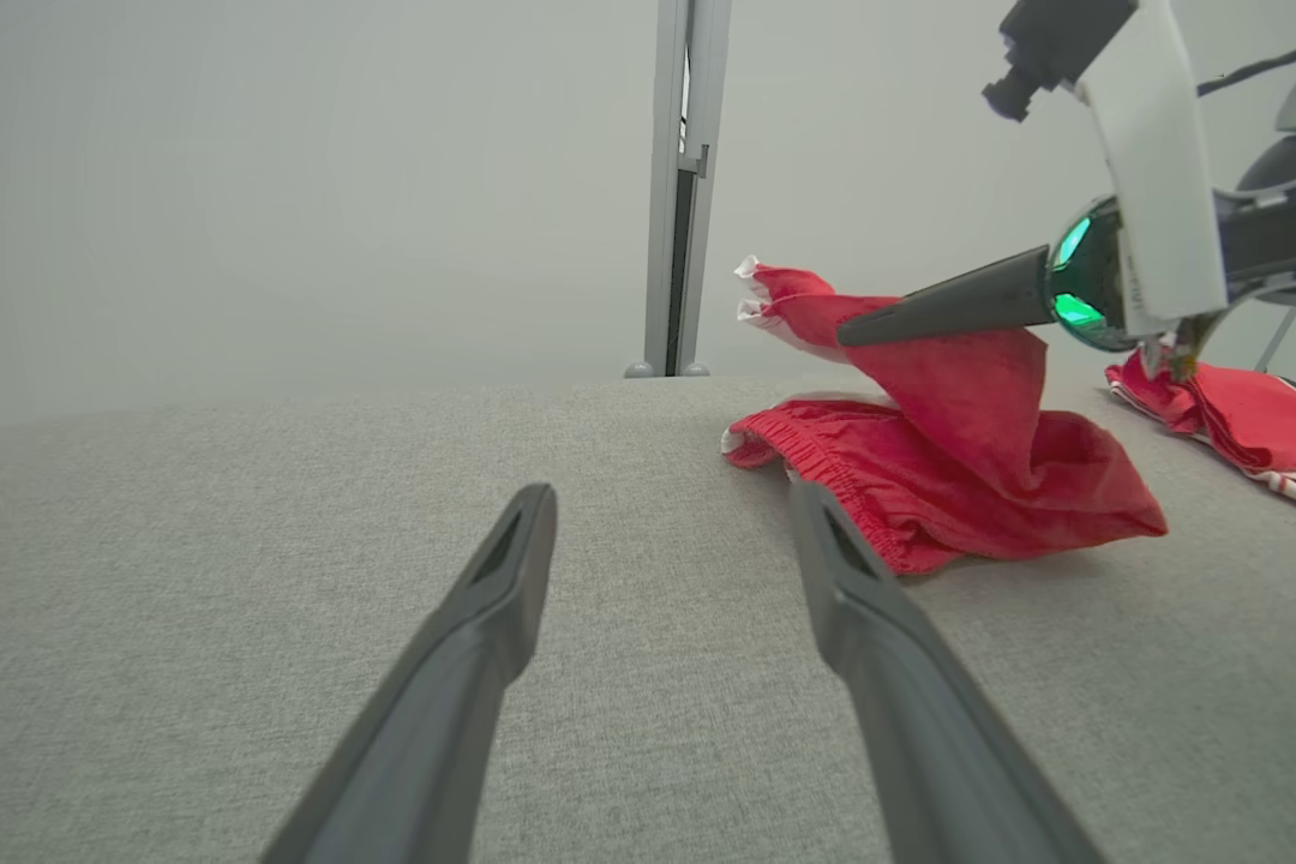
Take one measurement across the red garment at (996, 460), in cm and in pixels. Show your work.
Actual span ~ 17.4 cm
Endpoints: (780, 403), (1158, 504)
Span in pixels = sqrt((1158 - 780)**2 + (504 - 403)**2) = 391 px
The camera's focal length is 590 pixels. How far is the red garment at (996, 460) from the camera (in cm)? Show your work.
Depth = focal length * actual span / span in pixels = 590 * 17.4 / 391 = 26.3 cm
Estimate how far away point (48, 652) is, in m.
0.20
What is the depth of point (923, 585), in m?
0.26
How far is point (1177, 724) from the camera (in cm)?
20.9
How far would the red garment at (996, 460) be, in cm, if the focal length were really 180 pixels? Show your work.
Depth = focal length * actual span / span in pixels = 180 * 17.4 / 391 = 8.0 cm
